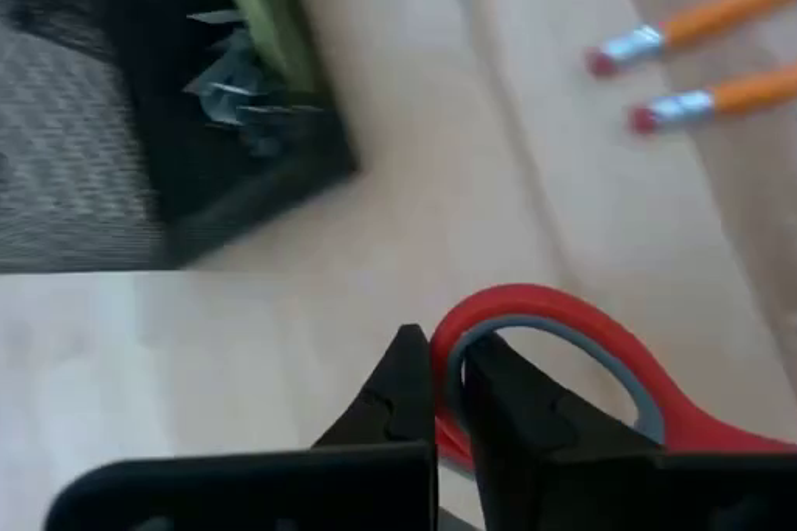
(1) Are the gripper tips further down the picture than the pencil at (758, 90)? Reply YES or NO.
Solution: YES.
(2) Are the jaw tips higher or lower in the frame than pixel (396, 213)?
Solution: In the frame, the jaw tips appear lower than pixel (396, 213).
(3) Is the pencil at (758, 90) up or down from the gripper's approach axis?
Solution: You'd move up.
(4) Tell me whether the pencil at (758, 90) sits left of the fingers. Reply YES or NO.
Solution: NO
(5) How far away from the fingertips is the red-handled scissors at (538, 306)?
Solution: 2.1 centimetres.
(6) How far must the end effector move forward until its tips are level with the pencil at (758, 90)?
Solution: Around 4.6 centimetres forward.
